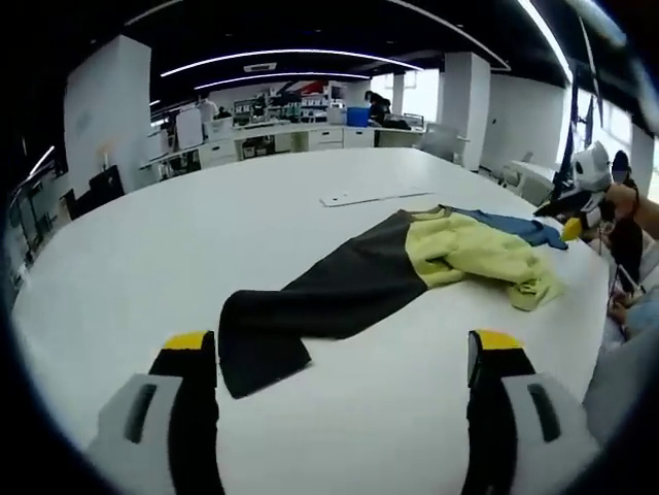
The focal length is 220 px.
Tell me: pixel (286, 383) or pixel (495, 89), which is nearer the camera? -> pixel (286, 383)
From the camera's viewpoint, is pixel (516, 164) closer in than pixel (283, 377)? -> no
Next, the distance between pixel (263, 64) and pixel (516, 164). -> about 568.7 cm
